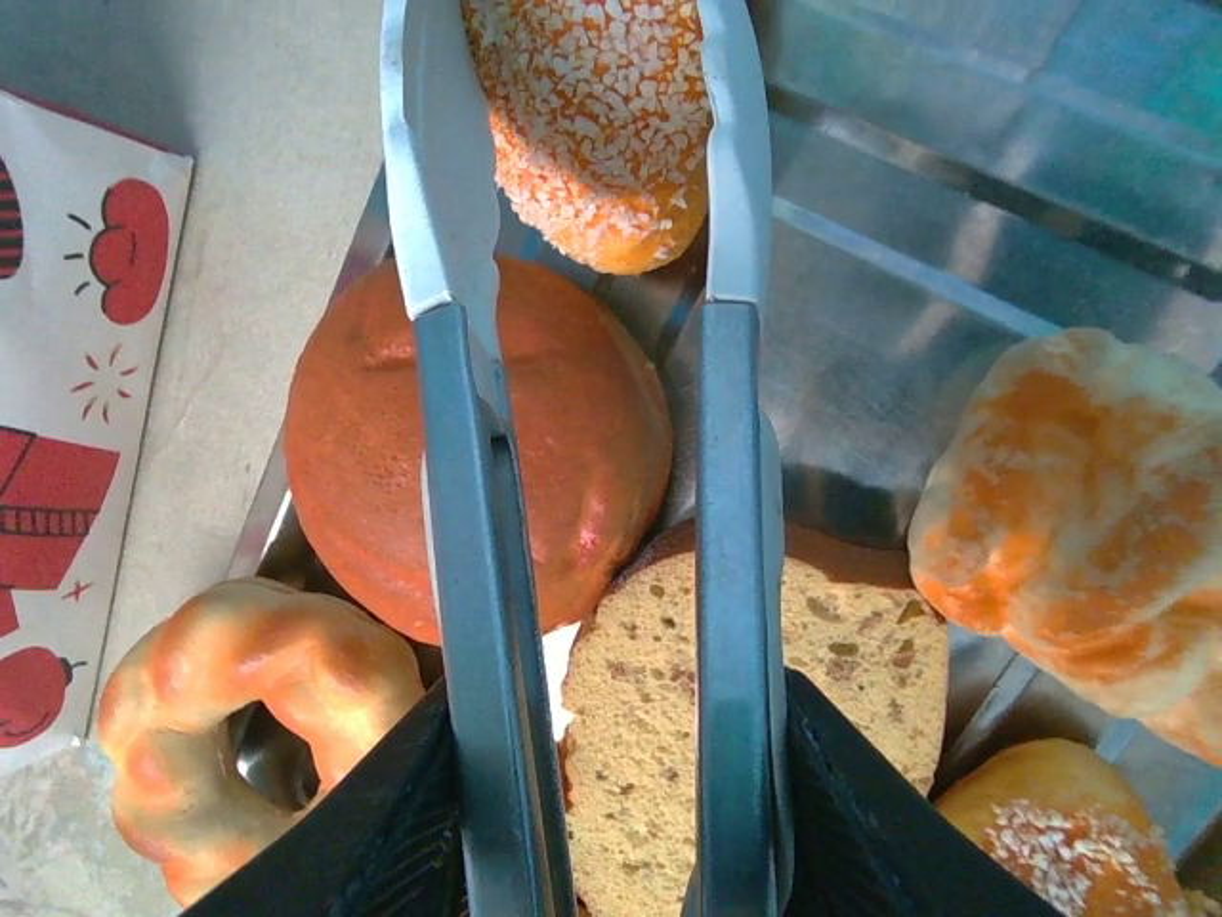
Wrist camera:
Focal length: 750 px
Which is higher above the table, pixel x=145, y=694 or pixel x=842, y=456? pixel x=145, y=694
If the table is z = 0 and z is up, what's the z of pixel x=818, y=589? 24 mm
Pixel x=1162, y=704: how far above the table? 41 mm
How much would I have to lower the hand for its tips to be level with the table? 93 mm
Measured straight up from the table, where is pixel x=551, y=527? 41 mm
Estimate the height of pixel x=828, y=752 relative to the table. 112 mm
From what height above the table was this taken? 181 mm
